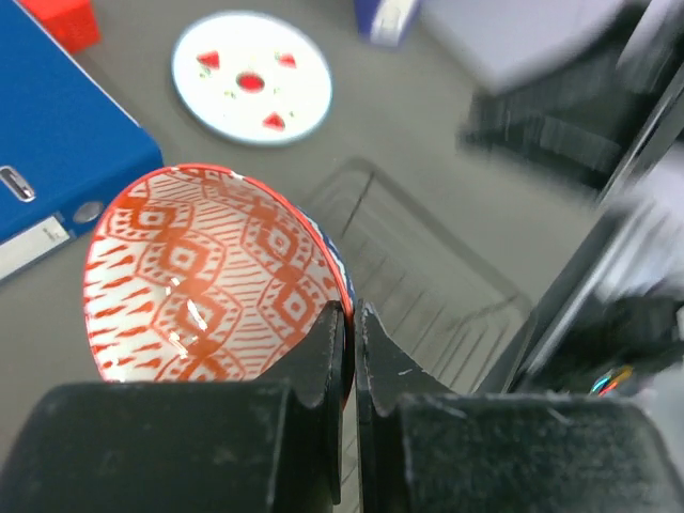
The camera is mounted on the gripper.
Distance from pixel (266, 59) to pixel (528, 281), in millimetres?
464 millimetres
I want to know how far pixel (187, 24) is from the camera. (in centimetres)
55.7 centimetres
